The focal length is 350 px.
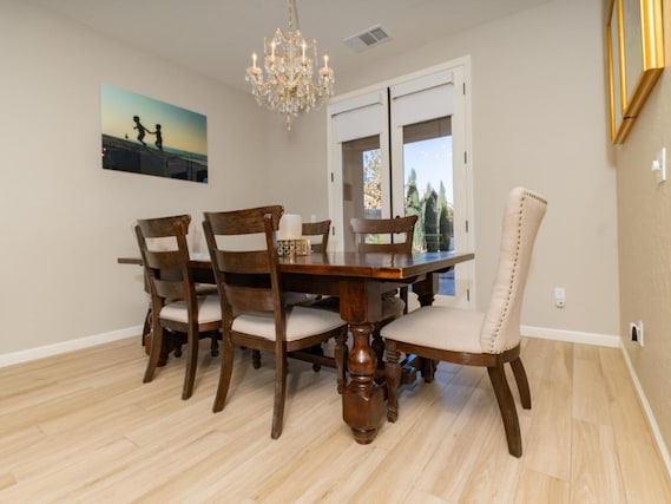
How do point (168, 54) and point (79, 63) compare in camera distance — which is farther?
point (168, 54)

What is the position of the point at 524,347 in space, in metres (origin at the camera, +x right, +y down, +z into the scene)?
(1.38, 0.70, 2.52)

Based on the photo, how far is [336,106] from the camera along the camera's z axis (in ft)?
12.8

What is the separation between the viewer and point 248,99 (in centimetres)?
429

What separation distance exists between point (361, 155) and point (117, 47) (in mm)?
2449

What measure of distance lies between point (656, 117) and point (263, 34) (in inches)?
115

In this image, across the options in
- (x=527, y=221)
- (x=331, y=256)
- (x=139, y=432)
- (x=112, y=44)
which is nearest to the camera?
(x=527, y=221)

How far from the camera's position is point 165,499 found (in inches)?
44.1

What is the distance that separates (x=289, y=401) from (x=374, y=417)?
57cm

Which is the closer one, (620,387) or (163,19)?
(620,387)

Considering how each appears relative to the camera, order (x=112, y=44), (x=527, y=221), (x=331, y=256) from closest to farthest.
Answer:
(x=527, y=221)
(x=331, y=256)
(x=112, y=44)

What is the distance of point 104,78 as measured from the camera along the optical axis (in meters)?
3.01

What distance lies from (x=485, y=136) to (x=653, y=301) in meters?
1.98

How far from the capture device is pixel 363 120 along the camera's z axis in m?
3.71

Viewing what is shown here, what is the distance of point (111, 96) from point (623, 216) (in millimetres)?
4049

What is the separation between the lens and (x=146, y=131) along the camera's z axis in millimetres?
3262

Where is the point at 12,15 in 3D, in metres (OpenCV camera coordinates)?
(-2.33, -1.70, 2.53)

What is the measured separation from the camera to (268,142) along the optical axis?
14.8 ft

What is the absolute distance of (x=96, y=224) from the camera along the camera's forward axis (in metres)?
2.95

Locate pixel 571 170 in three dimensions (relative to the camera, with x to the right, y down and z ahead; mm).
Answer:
(1788, -616, 2605)

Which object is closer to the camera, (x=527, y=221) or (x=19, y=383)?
(x=527, y=221)

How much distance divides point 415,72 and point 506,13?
0.84 metres

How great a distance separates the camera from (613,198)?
246 cm
